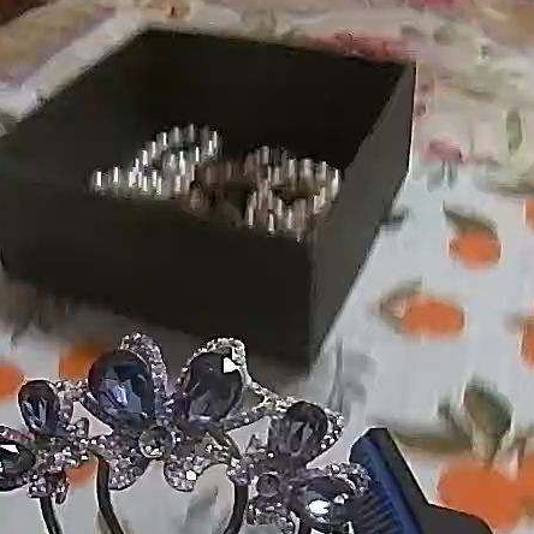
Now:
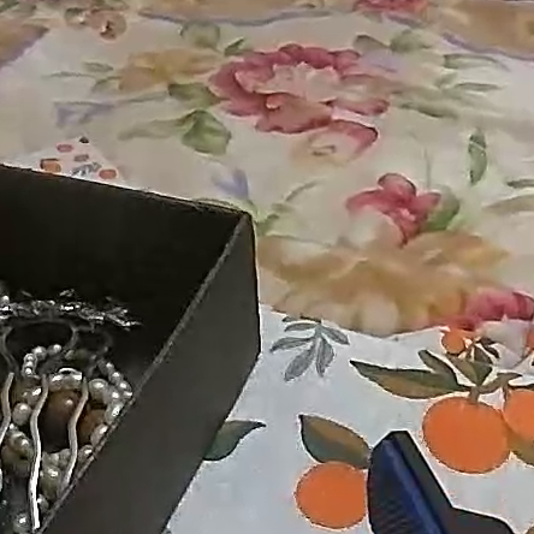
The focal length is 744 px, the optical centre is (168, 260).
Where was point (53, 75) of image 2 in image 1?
hidden
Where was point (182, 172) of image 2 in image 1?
hidden
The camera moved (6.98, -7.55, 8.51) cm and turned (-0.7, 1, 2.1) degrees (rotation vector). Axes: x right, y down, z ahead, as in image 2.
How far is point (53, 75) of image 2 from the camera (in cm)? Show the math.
In image 1: hidden, so can't triangulate
Estimated depth ~ 107.3 cm
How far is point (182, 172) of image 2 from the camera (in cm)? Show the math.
In image 1: hidden, so can't triangulate
Estimated depth ~ 83.5 cm
